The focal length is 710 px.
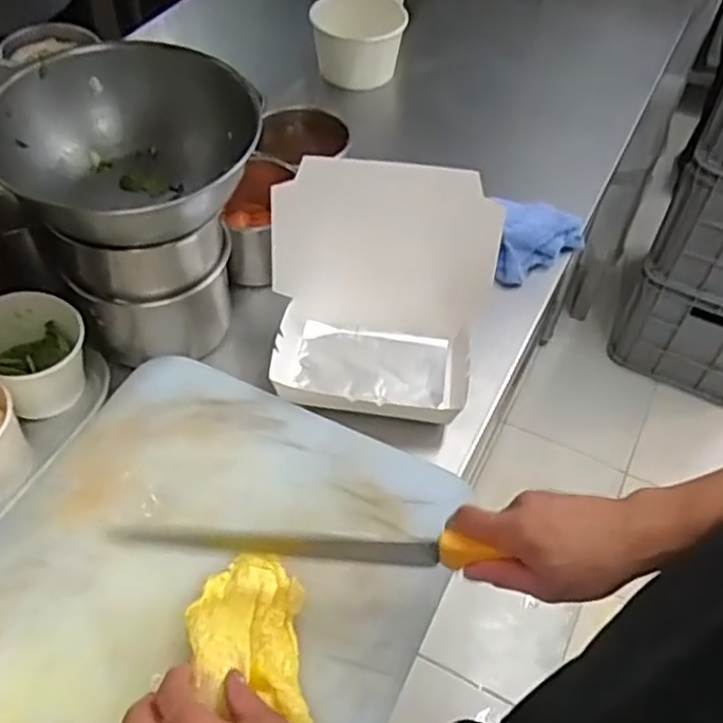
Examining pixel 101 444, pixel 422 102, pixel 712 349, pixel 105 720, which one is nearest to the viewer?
pixel 105 720

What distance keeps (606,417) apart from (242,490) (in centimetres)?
133.2

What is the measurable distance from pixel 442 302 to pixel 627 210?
1.020 metres

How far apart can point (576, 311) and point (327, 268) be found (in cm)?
134.9

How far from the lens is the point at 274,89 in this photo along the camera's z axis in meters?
1.108

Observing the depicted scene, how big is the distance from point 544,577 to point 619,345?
4.587ft

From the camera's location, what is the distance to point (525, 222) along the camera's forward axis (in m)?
0.805

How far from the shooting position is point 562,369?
5.939 ft

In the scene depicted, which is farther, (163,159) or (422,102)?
(422,102)

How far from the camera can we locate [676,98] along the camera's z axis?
1.445 meters

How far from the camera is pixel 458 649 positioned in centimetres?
132.4

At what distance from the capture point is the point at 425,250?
27.45 inches

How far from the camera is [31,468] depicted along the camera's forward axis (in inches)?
24.40

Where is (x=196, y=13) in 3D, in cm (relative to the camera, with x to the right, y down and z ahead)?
(-24.8, -52.3, 109.7)

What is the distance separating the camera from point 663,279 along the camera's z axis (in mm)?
1558

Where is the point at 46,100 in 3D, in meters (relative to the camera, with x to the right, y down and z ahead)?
(-0.269, -0.222, 0.620)

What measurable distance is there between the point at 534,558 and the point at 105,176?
0.490 meters

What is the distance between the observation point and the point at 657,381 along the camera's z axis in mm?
1788

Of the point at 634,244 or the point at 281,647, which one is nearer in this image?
the point at 281,647

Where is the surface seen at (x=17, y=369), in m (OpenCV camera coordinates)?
(-0.314, 0.008, 0.652)

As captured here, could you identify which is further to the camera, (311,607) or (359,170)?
(359,170)

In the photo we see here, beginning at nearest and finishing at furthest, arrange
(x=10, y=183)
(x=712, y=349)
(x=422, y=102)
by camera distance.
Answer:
(x=10, y=183) → (x=422, y=102) → (x=712, y=349)

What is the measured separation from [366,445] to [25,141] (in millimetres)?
388
